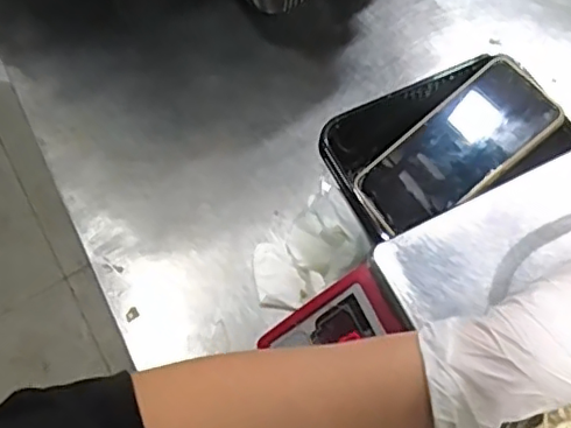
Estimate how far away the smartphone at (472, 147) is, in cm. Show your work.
Opposite edges: (376, 221), (537, 83)
Physical span across the view ~ 16.7 cm
Apparent span = sqrt((537 - 376)**2 + (221 - 83)**2) = 212 px
Focal length ~ 660 px
Depth = focal length * physical span / apparent span = 660 * 16.7 / 212 = 52.0 cm
